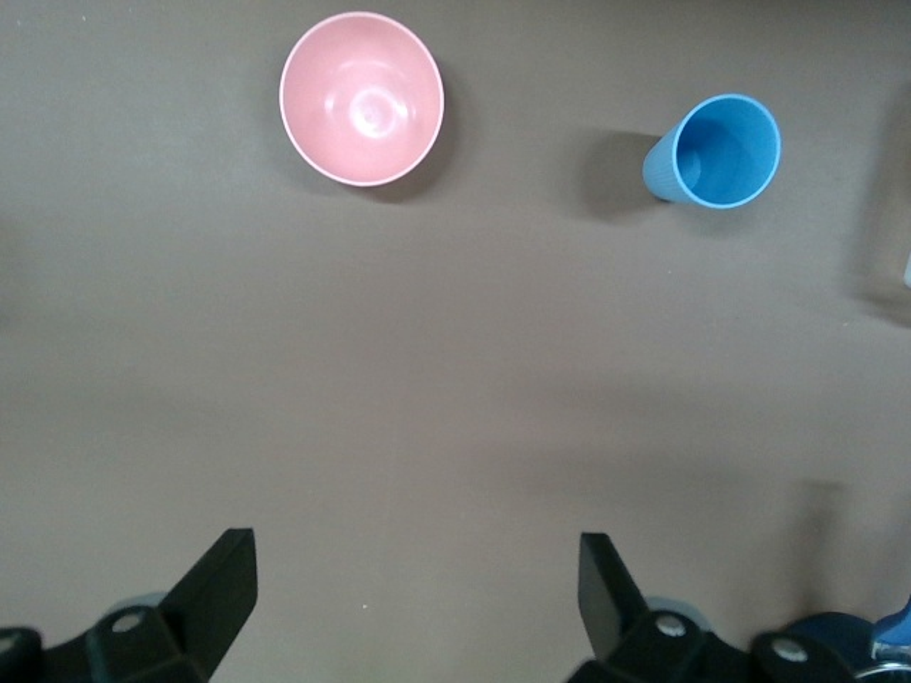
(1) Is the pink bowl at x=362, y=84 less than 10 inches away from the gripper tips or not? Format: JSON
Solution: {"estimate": false}
